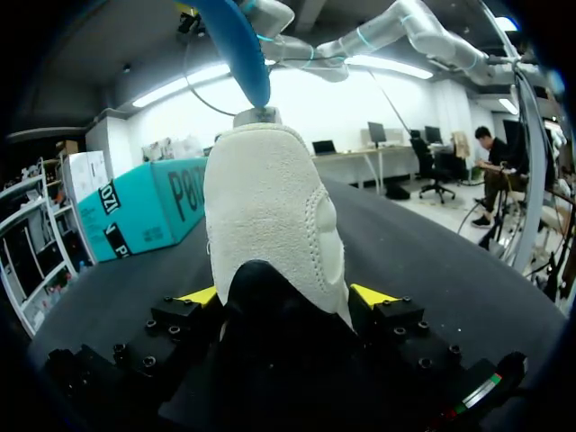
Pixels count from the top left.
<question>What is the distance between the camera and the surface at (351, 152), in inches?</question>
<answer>99.2 inches</answer>
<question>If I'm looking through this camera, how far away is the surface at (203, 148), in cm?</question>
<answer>259.4 centimeters</answer>
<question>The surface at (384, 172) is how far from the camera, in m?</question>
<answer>3.290 meters</answer>
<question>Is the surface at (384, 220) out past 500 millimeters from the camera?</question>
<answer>no</answer>
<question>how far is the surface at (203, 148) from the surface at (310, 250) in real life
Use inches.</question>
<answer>120.5 inches</answer>
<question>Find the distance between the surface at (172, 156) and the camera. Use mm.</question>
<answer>2621 millimeters</answer>
